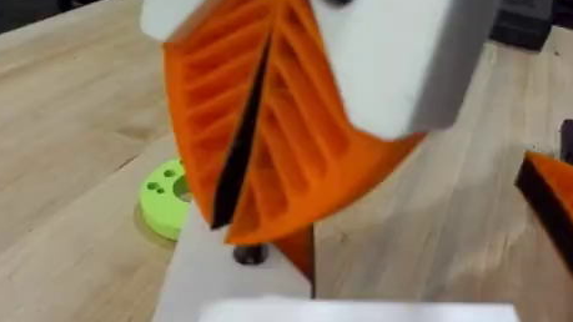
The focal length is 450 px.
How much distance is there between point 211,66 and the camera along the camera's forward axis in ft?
0.488

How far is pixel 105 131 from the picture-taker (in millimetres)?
470

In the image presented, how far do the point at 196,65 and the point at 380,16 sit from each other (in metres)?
0.071

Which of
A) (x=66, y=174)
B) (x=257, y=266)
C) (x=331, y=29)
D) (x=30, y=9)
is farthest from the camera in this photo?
(x=30, y=9)

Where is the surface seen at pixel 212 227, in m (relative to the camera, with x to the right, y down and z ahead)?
(-0.024, 0.022, 0.153)

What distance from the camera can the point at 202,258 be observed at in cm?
12.9

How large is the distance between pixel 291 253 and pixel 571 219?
102 mm

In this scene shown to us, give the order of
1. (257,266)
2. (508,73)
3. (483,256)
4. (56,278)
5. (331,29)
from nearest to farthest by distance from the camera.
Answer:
(331,29) < (257,266) < (56,278) < (483,256) < (508,73)

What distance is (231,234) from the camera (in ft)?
0.475

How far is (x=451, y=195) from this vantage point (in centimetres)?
43.5

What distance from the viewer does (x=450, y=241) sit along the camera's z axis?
388mm

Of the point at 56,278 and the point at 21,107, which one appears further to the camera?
the point at 21,107

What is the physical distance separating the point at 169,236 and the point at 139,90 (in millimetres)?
242

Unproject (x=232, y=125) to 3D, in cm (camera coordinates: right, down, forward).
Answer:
(-1.7, -1.2, 14.8)

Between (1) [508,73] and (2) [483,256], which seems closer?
(2) [483,256]

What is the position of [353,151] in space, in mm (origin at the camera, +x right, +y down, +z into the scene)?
(17, -2, 115)

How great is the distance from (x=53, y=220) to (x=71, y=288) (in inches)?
2.87

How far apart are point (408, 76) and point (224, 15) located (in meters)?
0.068

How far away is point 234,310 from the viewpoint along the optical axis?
87 mm

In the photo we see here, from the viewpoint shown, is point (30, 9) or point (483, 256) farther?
point (30, 9)

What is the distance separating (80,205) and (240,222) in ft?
0.955

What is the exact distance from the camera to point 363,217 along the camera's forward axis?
1.323 feet

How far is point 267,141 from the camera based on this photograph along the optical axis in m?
0.134
